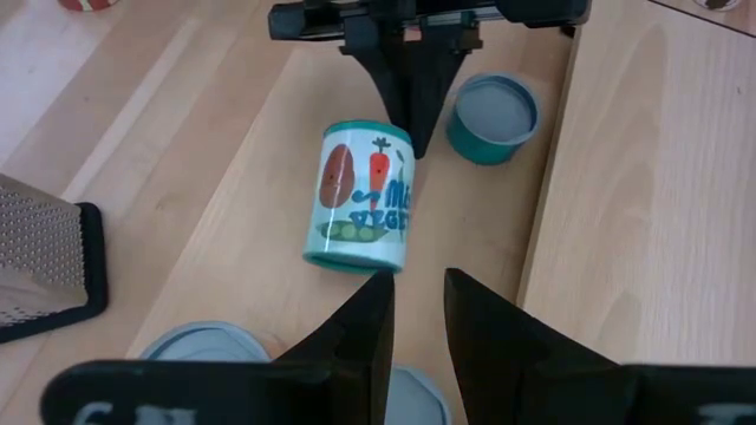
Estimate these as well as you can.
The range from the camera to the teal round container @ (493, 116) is 286 mm.
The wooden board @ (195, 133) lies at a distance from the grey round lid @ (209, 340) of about 179 mm.
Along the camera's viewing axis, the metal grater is 202 mm out.
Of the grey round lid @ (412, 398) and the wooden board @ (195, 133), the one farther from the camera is the wooden board.
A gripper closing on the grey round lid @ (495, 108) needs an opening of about 63 mm.
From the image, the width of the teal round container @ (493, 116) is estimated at 72 mm.
